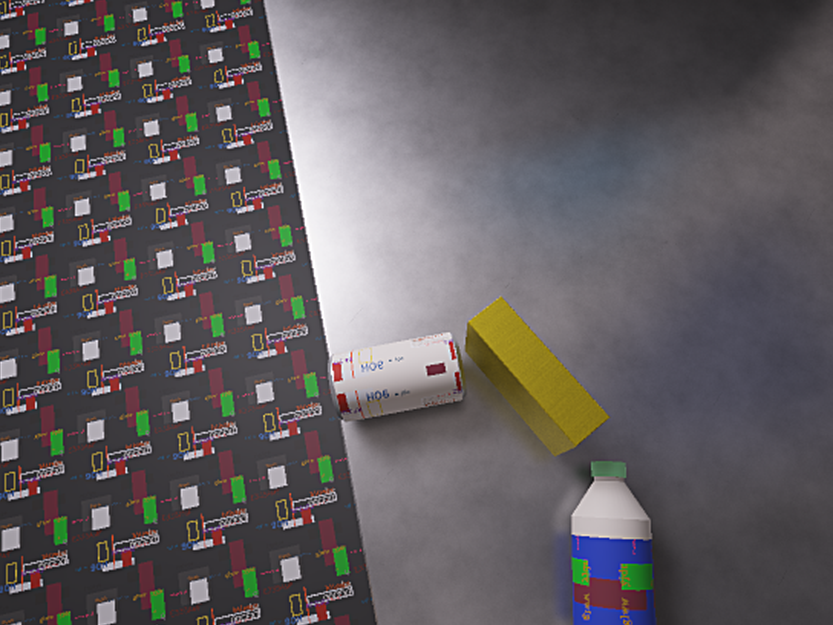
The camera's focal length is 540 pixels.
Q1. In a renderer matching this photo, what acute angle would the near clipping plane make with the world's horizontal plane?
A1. 20 degrees.

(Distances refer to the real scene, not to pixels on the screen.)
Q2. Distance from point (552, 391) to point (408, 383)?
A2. 12.7 cm.

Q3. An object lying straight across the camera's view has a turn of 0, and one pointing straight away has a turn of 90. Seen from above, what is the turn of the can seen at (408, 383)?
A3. 10 degrees.

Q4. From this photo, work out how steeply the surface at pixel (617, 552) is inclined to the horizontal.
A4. 7 degrees.

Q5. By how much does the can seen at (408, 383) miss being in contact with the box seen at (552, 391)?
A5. 0.9 cm.

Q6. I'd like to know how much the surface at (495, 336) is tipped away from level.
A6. 1 degree.

